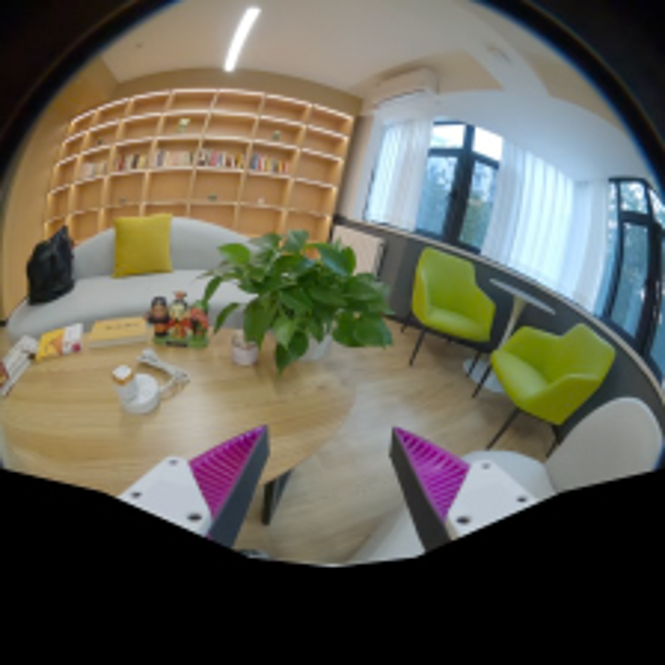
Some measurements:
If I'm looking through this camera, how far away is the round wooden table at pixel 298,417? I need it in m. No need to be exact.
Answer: 0.5 m
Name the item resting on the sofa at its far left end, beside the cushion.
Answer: A black bag
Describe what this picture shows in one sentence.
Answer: A wide-angle view from a two-fingered gripper shows a lounge with a wooden table holding a leafy plant and small items, a pale sofa in front of lit bookshelves, and green chairs by the windows.
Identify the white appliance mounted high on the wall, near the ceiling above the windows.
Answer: An air conditioner
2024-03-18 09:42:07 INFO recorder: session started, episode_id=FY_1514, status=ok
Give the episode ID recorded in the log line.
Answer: FY_1514
